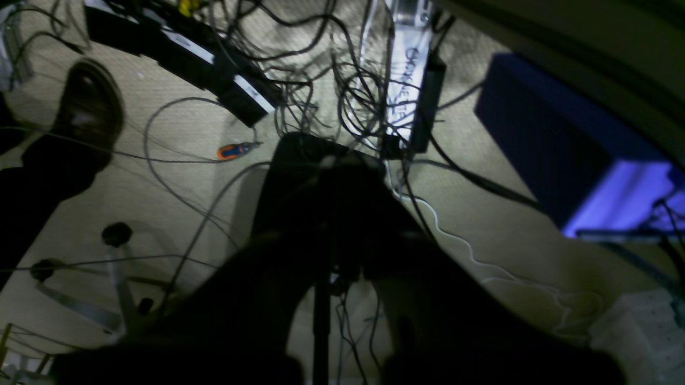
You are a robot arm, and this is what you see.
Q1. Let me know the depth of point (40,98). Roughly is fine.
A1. 65cm

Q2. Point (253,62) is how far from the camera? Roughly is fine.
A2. 58cm

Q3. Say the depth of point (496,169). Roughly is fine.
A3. 76cm

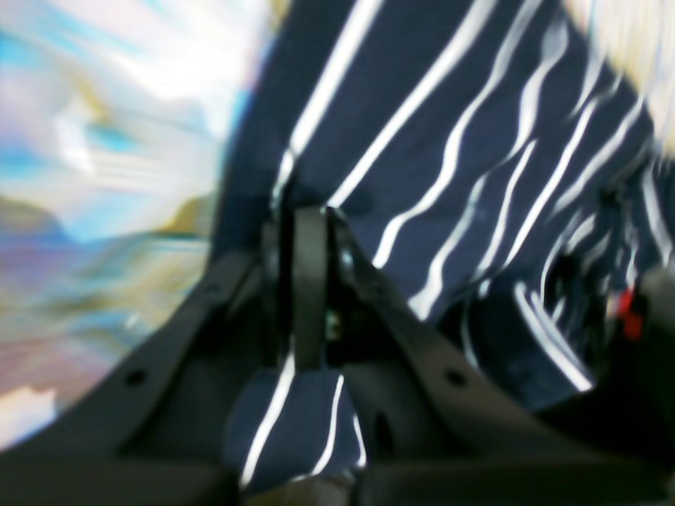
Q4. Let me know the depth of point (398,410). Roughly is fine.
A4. 7cm

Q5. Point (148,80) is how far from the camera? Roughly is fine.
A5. 8cm

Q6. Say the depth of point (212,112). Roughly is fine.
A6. 9cm

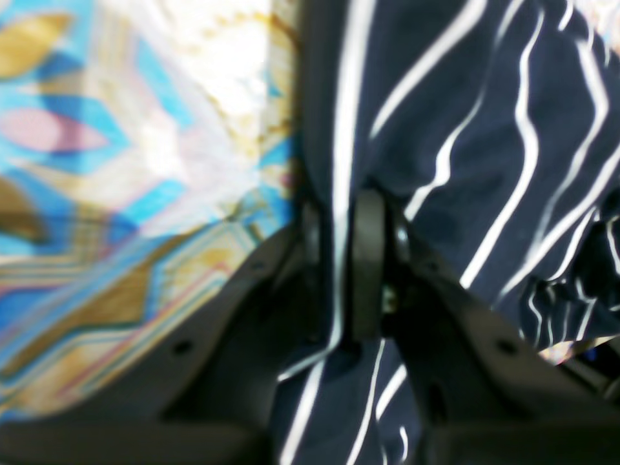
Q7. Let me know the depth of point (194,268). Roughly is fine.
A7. 11cm

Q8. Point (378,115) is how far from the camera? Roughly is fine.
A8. 11cm

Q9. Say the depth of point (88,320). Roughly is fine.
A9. 10cm

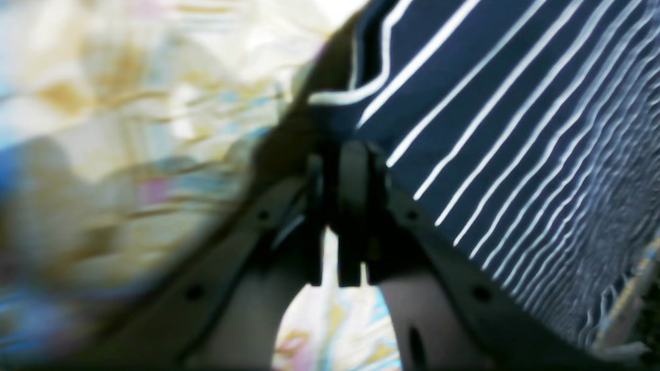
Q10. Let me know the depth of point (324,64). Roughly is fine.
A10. 11cm

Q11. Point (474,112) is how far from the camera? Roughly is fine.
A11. 15cm

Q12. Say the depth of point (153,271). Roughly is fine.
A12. 10cm

